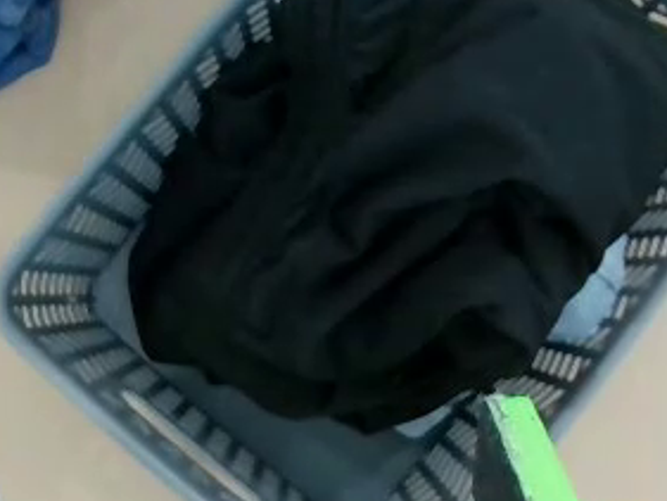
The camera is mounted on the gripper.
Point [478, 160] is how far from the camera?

~0.290 m

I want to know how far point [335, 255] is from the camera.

~0.327 m

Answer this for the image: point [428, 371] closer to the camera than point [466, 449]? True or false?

true

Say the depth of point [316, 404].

~0.367 m

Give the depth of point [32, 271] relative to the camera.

~0.354 m

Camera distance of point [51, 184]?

~0.463 m

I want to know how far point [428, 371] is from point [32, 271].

~0.172 m

